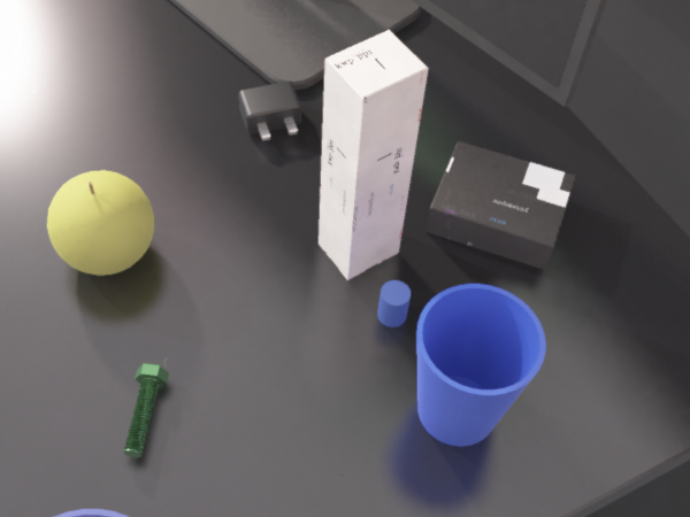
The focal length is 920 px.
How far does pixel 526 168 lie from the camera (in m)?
0.69

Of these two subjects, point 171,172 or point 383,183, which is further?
point 171,172

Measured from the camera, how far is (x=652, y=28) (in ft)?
2.68

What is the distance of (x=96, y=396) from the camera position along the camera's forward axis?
597mm

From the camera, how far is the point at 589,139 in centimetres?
74.6

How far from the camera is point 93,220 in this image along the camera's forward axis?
601 mm

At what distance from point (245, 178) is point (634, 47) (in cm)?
38.6

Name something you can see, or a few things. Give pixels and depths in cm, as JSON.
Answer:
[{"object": "cylinder", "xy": [393, 303], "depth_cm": 61.6}, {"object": "cup", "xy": [476, 356], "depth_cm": 59.4}, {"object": "plug", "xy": [270, 109], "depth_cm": 71.8}, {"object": "bolt", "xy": [144, 406], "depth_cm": 58.0}]

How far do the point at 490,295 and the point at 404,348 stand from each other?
0.328 feet

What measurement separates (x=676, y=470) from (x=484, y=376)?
554 mm

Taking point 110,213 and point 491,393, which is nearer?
point 491,393

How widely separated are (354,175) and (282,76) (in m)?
0.23

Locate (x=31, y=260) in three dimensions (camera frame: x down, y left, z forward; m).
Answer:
(0.001, 0.227, 0.656)

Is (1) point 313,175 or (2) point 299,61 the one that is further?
(2) point 299,61

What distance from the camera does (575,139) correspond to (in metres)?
0.74

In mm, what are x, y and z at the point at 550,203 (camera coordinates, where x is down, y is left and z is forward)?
(-39, -147, 669)

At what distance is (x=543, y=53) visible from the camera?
0.63 m

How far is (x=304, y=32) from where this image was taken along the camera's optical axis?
0.79 m
